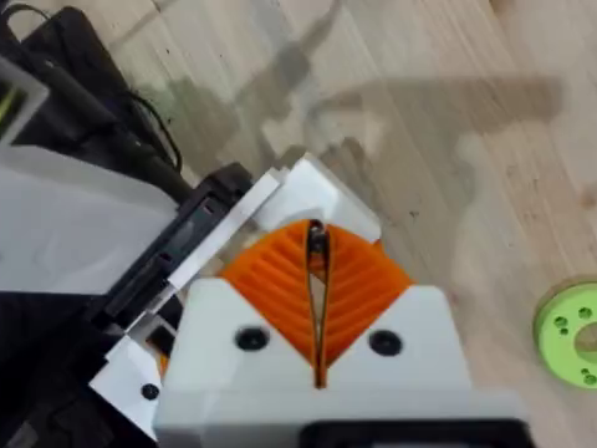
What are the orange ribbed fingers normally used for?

They are used for gripping and holding objects.

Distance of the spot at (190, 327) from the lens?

12.3 cm

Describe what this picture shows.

A white gripper with orange ribbed fingers is held above a pale wooden surface, with other white and black equipment on the left and a round green part with holes at the right edge.

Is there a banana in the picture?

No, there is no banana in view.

